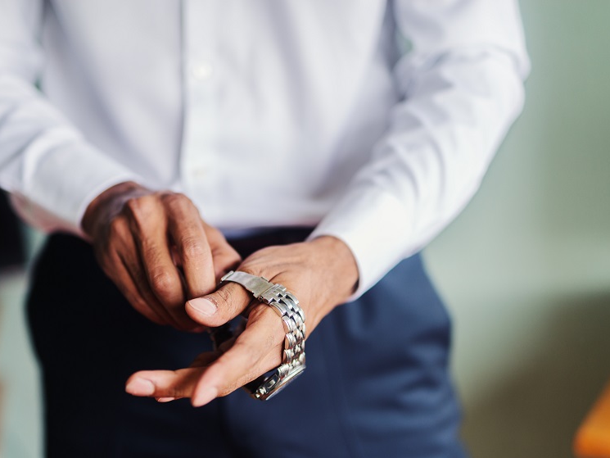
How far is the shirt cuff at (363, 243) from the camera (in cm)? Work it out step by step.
Edges: (388, 192), (346, 301)
Physical span: about 9.8 cm
Span in pixels = sqrt((388 - 346)^2 + (301 - 192)^2) = 117 px
Focal length: about 1140 px
Distance from the camera = focal length * physical span / span in pixels = 1140 * 9.8 / 117 = 95.5 cm
